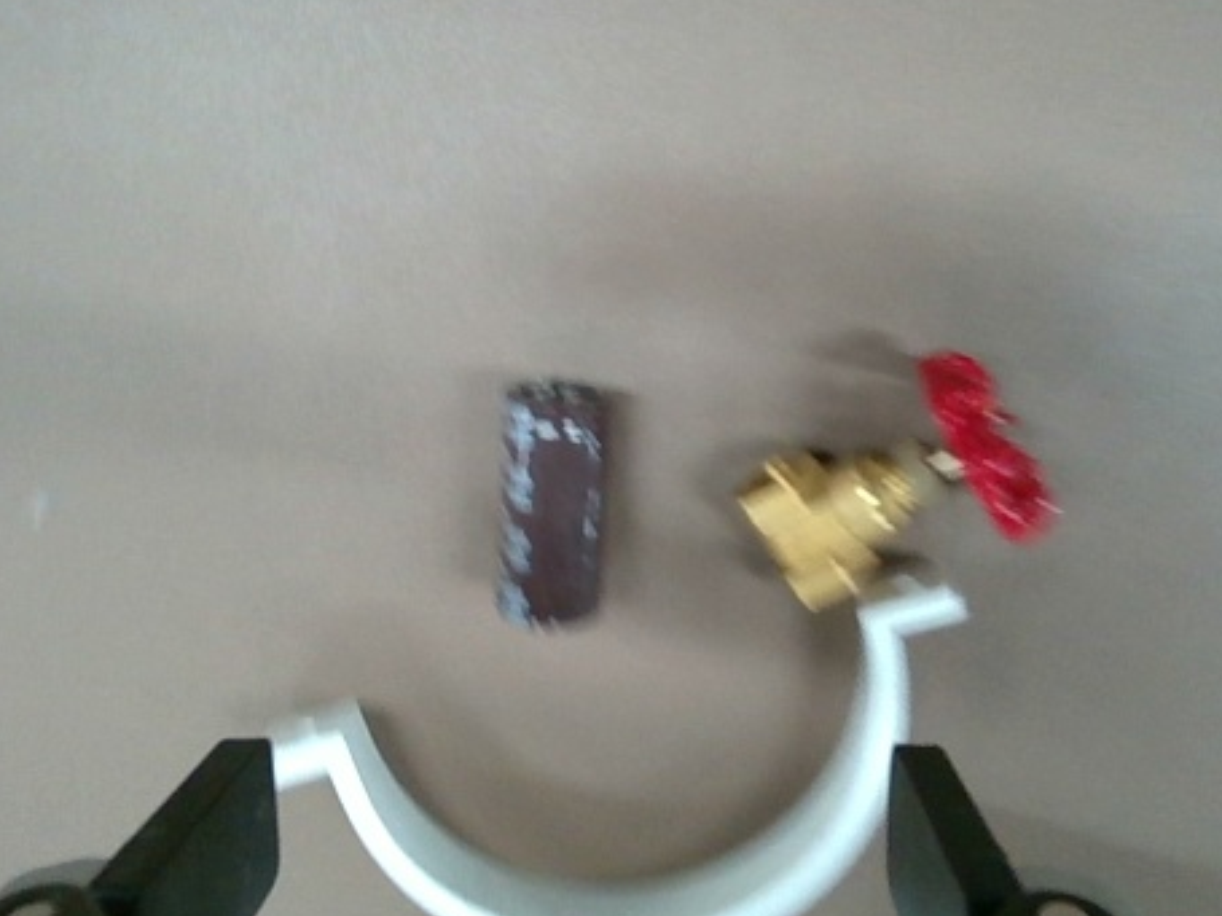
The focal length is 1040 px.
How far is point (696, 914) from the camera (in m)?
0.302
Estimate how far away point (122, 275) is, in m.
0.287
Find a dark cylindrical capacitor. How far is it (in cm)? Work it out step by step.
Pixel: (551, 420)
Opposite edges: (548, 625), (557, 383)
Size in pixels = sqrt((557 - 548)^2 + (625 - 383)^2) = 242 px
Real size: about 6.5 cm
Distance = focal length * real size / size in pixels = 1040 * 6.5 / 242 = 27.9 cm
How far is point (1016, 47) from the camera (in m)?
0.269
